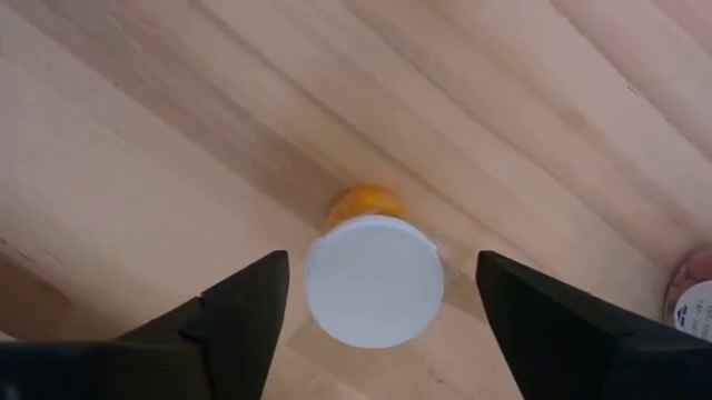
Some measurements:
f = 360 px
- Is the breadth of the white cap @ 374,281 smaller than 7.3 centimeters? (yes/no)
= Yes.
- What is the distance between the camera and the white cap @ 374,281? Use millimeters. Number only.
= 118
